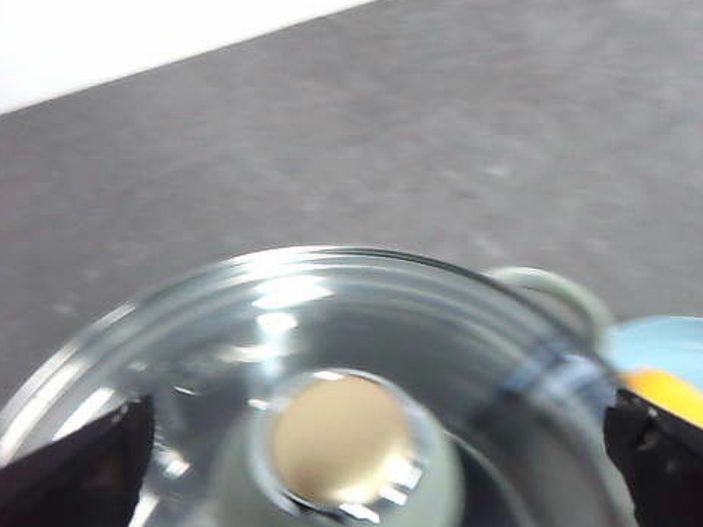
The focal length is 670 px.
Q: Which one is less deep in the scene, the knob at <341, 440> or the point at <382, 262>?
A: the knob at <341, 440>
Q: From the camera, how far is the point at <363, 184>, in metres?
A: roughly 0.533 metres
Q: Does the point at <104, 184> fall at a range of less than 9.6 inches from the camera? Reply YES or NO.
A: NO
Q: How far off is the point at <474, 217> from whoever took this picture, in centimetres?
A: roughly 51.0 centimetres
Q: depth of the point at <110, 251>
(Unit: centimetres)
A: roughly 48.2 centimetres
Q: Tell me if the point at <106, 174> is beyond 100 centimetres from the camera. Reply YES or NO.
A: NO
